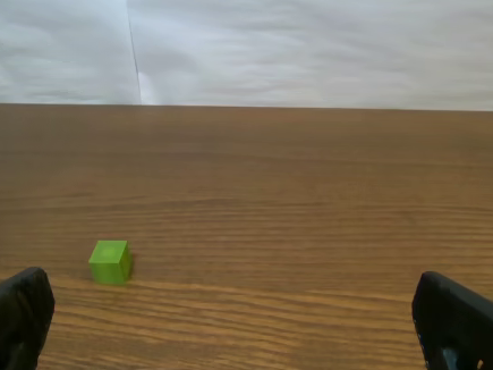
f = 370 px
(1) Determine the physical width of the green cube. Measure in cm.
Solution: 3.4
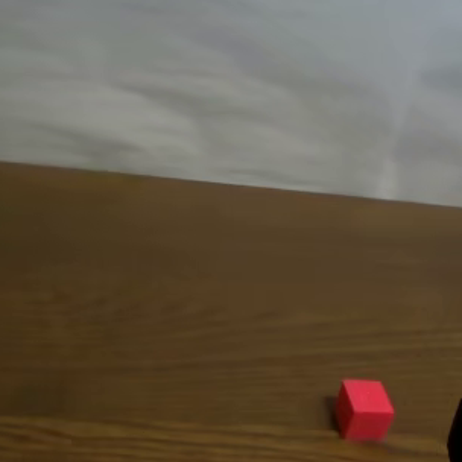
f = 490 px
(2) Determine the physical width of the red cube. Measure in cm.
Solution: 3.6
